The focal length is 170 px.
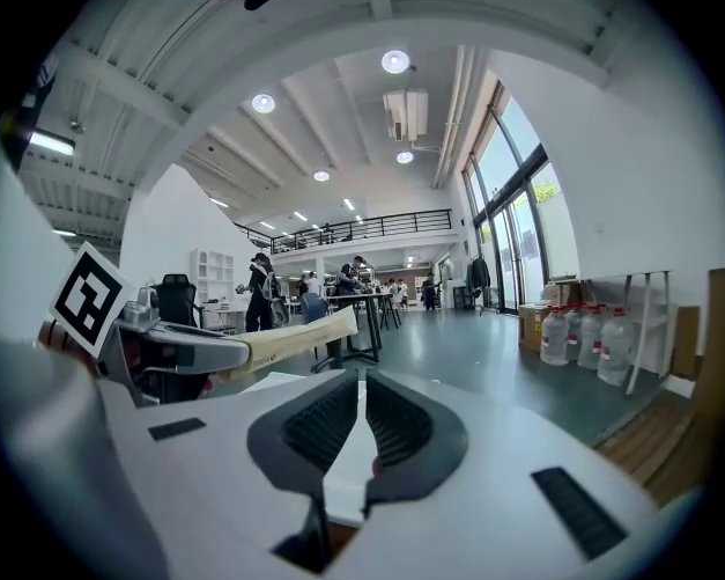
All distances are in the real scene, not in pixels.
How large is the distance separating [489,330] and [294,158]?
25.572ft

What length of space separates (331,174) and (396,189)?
285.3 centimetres

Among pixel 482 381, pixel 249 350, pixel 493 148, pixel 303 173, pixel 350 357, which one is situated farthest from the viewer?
pixel 303 173

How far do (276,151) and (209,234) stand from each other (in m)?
4.25

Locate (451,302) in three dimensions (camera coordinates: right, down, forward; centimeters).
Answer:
(304.2, 44.6, 555.4)

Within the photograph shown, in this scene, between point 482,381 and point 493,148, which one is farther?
point 493,148

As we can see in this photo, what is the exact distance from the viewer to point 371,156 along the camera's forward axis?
5458mm

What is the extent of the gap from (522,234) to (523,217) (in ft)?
1.08

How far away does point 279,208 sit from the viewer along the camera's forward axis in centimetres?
723.7

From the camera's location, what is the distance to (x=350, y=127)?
4.30 metres

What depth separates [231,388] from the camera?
1228mm

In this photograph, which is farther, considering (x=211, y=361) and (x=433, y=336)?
(x=433, y=336)

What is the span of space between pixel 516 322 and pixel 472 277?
5.485ft

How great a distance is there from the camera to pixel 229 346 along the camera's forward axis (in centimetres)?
14.1

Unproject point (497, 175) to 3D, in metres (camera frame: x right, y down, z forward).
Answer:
(2.951, -2.494, 2.775)

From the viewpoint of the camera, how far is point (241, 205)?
7.38m

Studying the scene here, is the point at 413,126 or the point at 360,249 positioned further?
the point at 360,249

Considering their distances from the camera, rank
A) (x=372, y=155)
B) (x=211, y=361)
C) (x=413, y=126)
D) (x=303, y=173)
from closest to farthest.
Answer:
(x=211, y=361), (x=413, y=126), (x=372, y=155), (x=303, y=173)

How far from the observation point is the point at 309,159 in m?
5.62

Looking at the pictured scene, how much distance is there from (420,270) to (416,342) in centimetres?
466.2

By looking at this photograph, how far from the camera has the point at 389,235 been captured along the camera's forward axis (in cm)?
596.0

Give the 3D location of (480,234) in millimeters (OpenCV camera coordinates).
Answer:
(3373, -1579, 4267)

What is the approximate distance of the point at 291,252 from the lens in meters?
6.67
